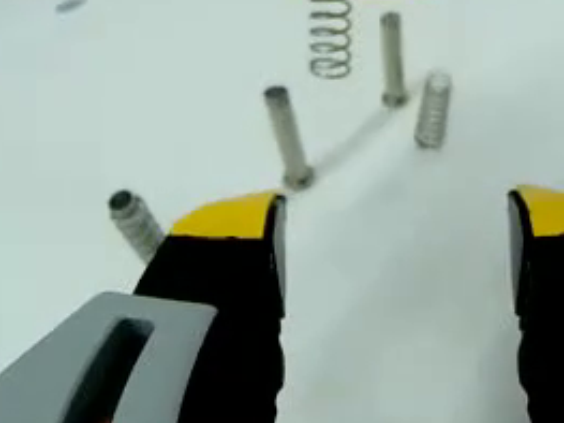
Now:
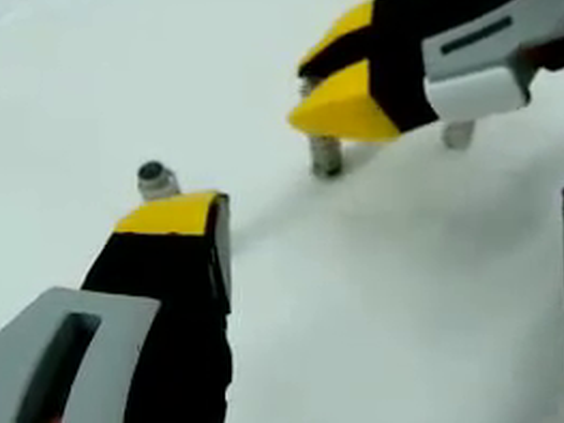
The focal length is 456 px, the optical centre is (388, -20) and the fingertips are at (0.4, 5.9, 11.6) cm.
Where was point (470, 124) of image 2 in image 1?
[442, 120]
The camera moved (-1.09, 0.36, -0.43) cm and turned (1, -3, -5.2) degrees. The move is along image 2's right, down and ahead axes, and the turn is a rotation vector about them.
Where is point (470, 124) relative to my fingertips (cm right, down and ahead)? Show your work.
Match in image 1: (442, 120)
Lens distortion: too large to triangulate
Estimated depth ≈ 23.9 cm
Right of the camera ≈ 4.5 cm
Down from the camera ≈ 7.9 cm
Offset = (right, down, depth) − fingertips = (4.5, 7.9, 23.9) − (0.4, 5.9, 11.6) = (4.1, 2.0, 12.3) cm
Between the fingers? no
